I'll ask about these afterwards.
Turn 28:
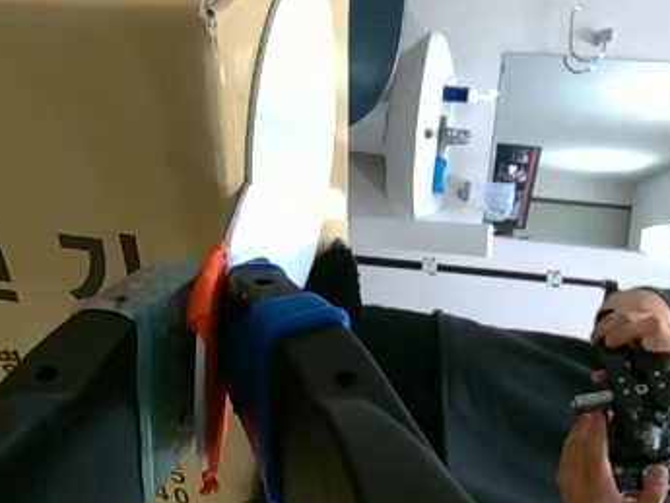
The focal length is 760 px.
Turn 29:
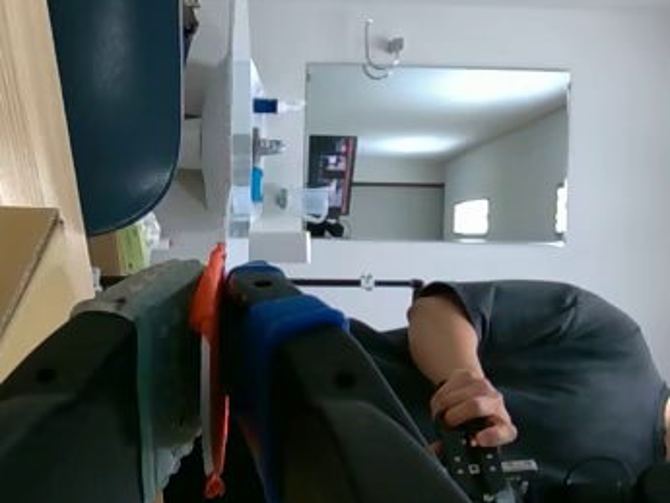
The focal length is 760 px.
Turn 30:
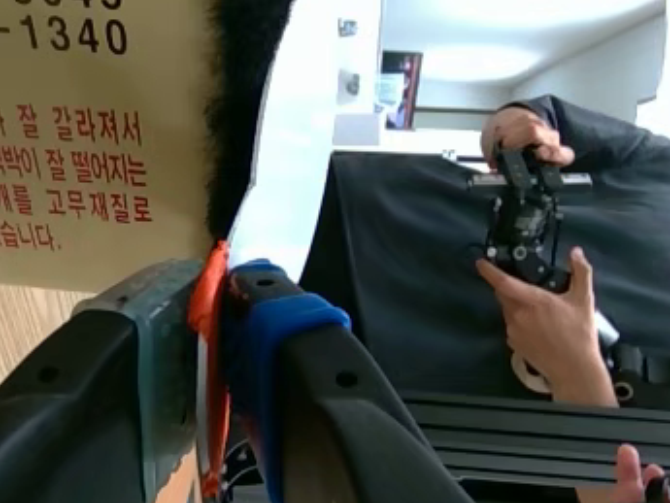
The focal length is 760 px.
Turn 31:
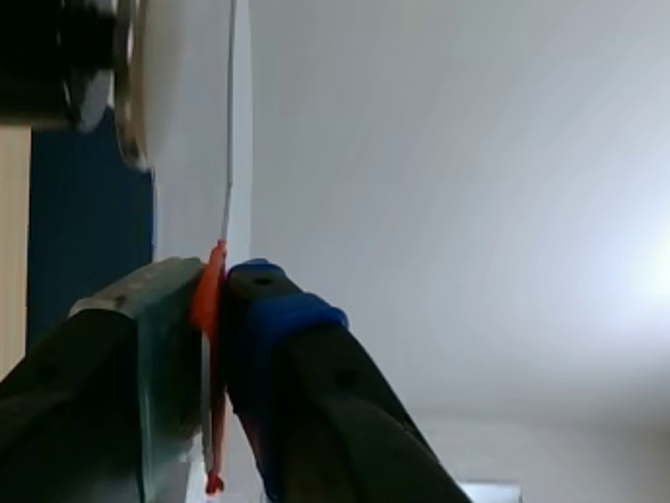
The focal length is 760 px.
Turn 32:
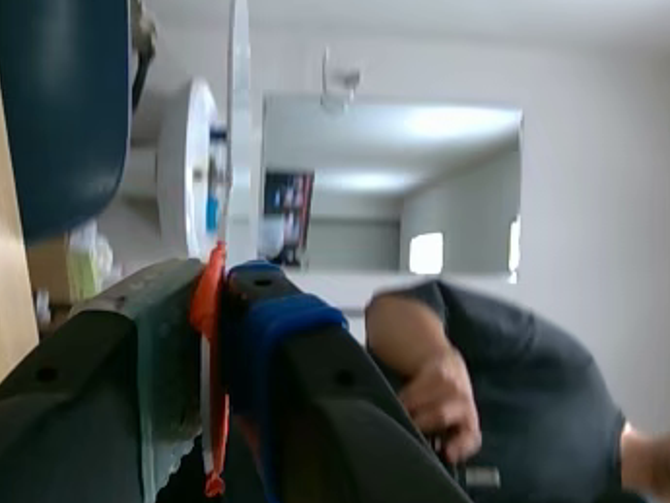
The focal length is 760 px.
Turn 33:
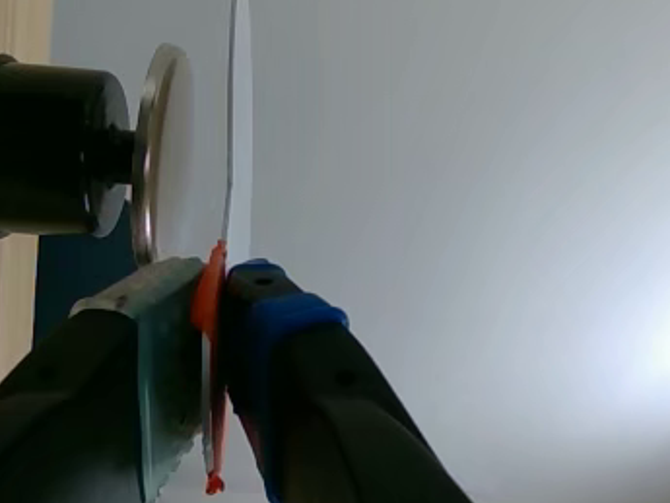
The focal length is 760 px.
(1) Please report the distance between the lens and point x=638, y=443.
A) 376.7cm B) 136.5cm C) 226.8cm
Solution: C
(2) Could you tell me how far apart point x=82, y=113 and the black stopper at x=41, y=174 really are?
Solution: 1.4cm
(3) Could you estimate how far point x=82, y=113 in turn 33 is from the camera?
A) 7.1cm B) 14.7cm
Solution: B
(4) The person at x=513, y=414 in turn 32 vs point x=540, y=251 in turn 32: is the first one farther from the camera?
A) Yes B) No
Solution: B
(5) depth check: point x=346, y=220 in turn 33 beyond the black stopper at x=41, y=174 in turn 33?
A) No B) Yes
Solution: B
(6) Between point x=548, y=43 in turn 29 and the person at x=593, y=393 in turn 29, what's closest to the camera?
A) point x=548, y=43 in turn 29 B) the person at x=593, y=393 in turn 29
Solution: B
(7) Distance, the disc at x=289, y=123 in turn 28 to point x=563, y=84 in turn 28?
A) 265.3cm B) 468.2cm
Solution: A
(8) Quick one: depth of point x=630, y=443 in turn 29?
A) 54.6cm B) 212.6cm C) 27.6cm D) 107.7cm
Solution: D
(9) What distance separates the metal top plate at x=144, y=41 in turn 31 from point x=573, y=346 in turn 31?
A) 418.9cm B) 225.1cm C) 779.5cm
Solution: B
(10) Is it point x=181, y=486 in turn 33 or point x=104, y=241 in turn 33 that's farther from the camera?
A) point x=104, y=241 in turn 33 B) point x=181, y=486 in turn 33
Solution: B
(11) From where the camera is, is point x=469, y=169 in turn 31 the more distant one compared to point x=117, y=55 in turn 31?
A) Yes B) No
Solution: A
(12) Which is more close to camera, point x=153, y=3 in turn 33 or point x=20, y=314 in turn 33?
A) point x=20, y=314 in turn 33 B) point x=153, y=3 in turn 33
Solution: A
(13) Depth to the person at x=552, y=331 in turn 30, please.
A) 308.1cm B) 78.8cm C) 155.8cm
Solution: B
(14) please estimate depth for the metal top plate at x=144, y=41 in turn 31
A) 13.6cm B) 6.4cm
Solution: A
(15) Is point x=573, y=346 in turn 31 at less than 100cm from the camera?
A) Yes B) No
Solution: B
